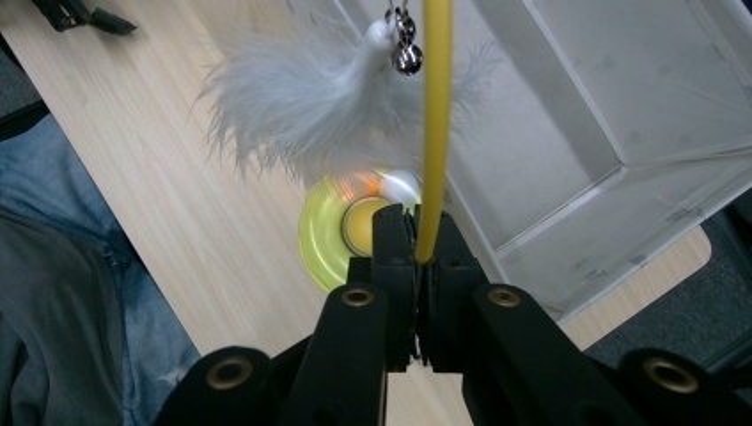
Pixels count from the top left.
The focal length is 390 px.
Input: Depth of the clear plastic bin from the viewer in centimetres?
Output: 47.6
